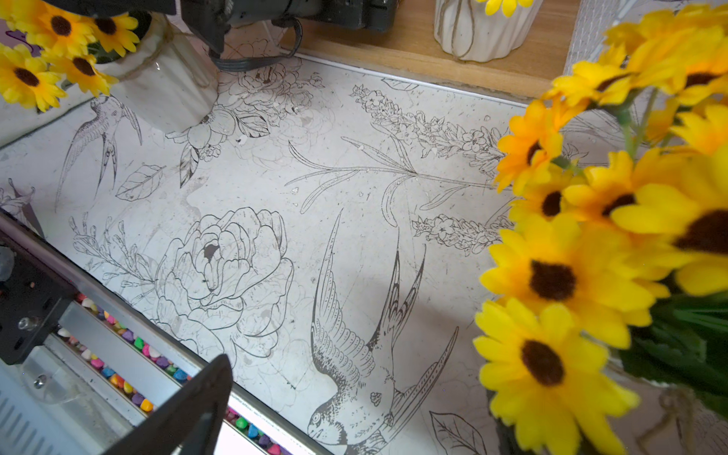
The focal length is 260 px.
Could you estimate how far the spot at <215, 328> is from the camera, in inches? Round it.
9
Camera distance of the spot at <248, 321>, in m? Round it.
0.22
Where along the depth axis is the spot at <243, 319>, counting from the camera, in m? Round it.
0.22
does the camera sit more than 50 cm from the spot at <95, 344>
No
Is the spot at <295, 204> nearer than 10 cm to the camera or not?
No
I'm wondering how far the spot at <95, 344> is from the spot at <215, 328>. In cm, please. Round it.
12
